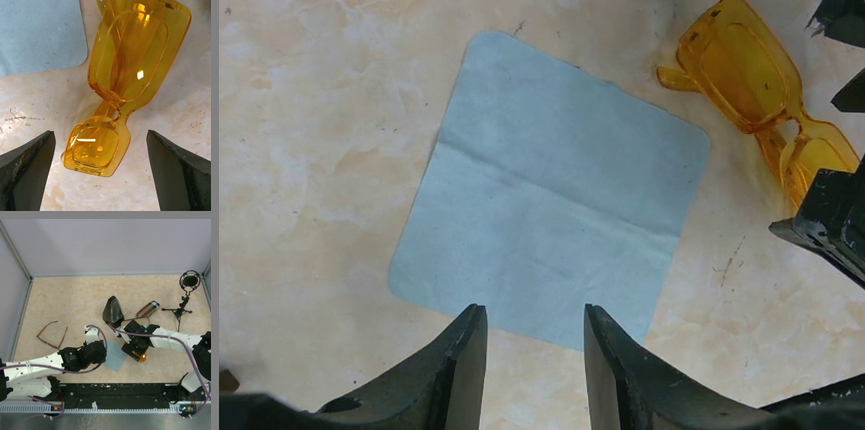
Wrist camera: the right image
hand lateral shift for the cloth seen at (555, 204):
right by 1.0 centimetres
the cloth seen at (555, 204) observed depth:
23.5 centimetres
